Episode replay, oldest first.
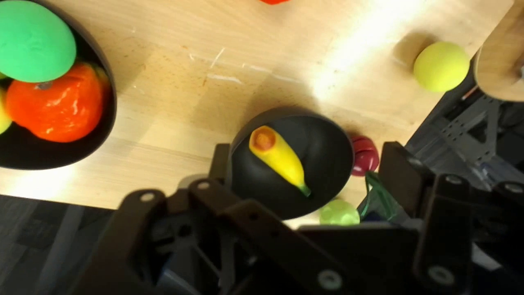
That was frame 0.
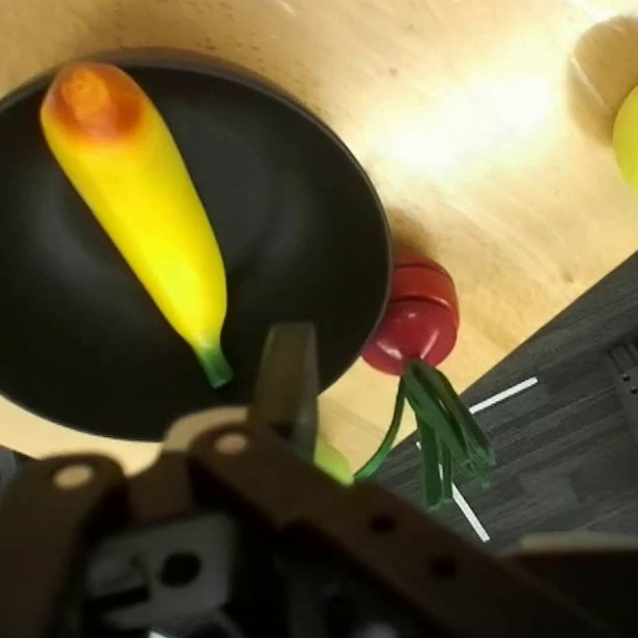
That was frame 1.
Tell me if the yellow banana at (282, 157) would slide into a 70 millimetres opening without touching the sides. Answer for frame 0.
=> yep
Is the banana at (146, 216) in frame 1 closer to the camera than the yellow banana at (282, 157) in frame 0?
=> yep
